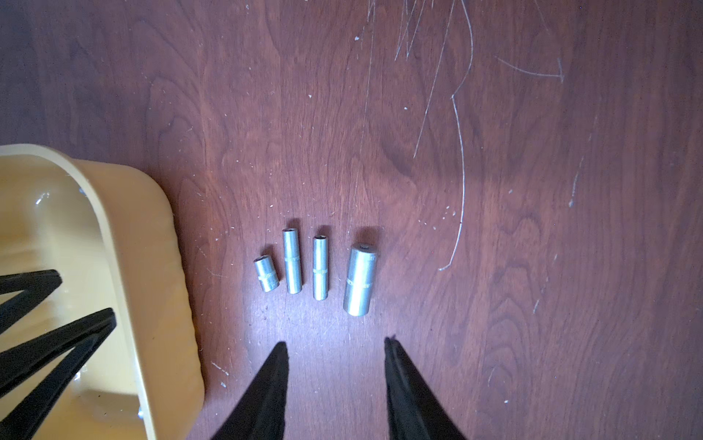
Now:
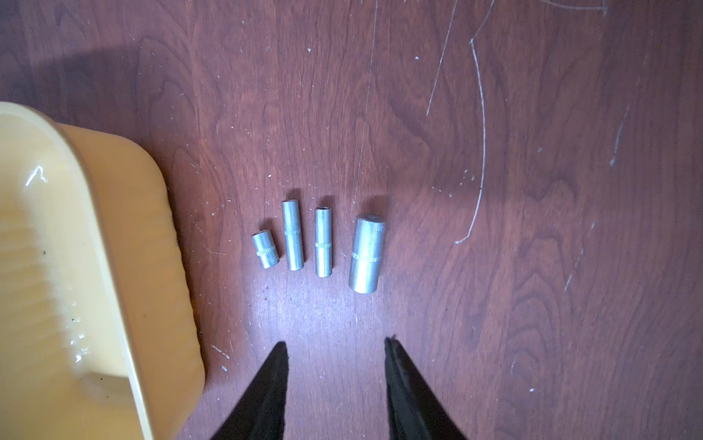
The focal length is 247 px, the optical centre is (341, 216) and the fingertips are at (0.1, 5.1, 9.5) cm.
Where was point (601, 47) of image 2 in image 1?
[559, 108]
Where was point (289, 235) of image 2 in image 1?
[289, 261]
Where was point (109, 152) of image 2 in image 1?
[121, 183]
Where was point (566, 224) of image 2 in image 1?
[533, 256]
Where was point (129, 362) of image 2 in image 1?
[137, 374]
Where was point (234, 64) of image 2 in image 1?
[240, 105]
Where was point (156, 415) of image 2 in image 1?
[163, 431]
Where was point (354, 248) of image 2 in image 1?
[349, 274]
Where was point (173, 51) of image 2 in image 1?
[183, 90]
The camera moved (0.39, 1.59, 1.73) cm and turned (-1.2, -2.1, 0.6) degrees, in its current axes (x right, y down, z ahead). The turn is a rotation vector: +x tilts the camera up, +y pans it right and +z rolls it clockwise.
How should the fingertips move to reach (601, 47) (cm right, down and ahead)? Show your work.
Match in image 1: (559, 108)
Lens distortion: small
With the camera's turn undone = (559, 108) rotated by (1.2, 2.1, -0.6) degrees = (577, 96)
Disparity in y = 96 - 47 = 49 px
Pixels from centre = 96 - 216 = -120 px
Depth = (focal length · move down - pixels from centre · move ahead) / disparity = (247 · 1.59 - (-120) · 1.73) / 49 = (392.73 - (-207.6)) / 49 = 600.33 / 49 = 12.3 cm
Right of the camera ≈ 13.0 cm
Down from the camera ≈ -7.9 cm
Offset = (right, down, depth) - fingertips = (13.0, -7.9, 12.3) - (0.1, 5.1, 9.5) = (12.9, -13.0, 2.8) cm
Between the fingers? no
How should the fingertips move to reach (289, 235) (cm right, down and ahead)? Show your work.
Match in image 1: (289, 261)
Lens distortion: small, but non-square pixels can throw off triangulation
Depth ≈ 17.2 cm
Right of the camera = (x - centre x) · depth / focal length = (289 - 341) · 17.2 / 247 = -3.6 cm
Down from the camera = (y - centre y) · depth / focal length = (235 - 216) · 17.2 / 247 = 1.3 cm
Offset = (right, down, depth) - fingertips = (-3.6, 1.3, 17.2) - (0.1, 5.1, 9.5) = (-3.7, -3.8, 7.7) cm
Between the fingers? no
